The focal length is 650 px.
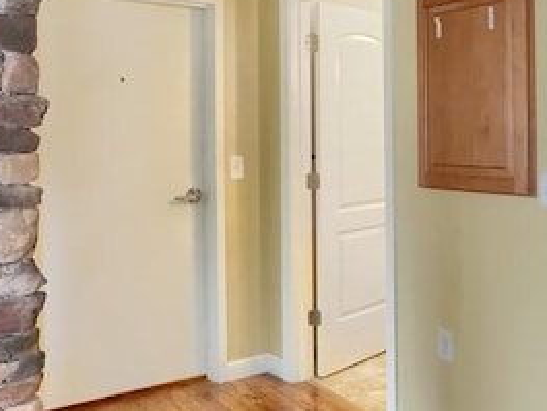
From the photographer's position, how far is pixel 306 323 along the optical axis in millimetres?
3564

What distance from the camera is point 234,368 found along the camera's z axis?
11.9ft

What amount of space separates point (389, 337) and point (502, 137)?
1.08 metres

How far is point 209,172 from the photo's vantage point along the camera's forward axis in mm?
3481

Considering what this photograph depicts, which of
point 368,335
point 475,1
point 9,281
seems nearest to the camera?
point 9,281

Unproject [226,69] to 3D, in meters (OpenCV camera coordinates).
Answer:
(-0.25, -0.73, 3.42)

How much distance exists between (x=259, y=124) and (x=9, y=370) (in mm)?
2306

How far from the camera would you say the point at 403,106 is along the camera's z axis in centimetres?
262

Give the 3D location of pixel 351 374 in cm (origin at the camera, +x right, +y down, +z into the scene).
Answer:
(44, 91, 364)

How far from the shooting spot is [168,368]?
3.55 meters

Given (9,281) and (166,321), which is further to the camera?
(166,321)

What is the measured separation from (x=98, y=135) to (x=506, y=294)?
2.01 metres

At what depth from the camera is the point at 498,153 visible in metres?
2.18

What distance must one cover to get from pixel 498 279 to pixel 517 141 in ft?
1.64

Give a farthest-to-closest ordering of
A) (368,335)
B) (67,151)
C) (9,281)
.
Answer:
1. (368,335)
2. (67,151)
3. (9,281)

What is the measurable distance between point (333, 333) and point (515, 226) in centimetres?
167

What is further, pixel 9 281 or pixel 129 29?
pixel 129 29

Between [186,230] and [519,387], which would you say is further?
[186,230]

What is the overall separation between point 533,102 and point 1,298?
164 cm

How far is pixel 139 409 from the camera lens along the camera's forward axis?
3.28 meters

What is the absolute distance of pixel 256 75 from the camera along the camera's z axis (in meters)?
3.54

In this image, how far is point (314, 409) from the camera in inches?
127

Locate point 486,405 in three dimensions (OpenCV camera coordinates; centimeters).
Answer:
(78, 71, 237)
